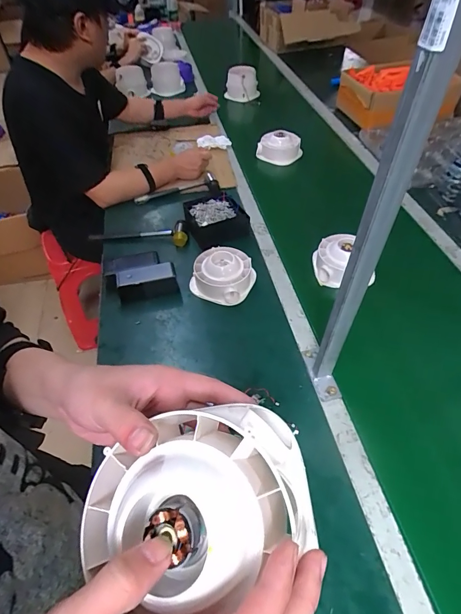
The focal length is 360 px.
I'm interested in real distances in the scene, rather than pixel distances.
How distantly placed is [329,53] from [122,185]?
4.915ft

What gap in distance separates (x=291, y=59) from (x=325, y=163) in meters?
0.650

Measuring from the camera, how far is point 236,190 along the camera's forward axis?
1.086 meters

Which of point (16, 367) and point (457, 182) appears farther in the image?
point (457, 182)

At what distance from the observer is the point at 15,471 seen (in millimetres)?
282

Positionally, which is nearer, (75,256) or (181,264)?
(181,264)

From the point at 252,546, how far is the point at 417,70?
0.369 m

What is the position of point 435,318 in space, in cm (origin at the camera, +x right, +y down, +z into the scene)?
(44.7, 2.4, 78.8)

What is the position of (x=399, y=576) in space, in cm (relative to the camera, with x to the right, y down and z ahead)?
(22.3, 35.8, 48.0)

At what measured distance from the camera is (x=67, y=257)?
1.313 metres

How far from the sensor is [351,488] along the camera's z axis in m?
0.551

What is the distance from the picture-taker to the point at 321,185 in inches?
60.52

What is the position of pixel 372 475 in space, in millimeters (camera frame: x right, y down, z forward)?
(221, 262, 564)

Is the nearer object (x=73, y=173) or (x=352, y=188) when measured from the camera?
(x=73, y=173)

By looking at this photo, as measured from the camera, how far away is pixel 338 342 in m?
0.592

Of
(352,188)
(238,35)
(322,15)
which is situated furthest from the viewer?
(238,35)

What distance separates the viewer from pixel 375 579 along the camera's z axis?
476 mm

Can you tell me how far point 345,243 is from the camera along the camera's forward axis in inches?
32.73

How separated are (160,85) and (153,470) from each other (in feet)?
5.680

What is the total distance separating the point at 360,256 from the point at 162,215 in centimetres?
71.1

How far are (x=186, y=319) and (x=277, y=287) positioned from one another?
220mm

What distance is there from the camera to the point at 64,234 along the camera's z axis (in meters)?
1.211

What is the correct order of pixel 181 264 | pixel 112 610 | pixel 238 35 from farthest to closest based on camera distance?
1. pixel 238 35
2. pixel 181 264
3. pixel 112 610
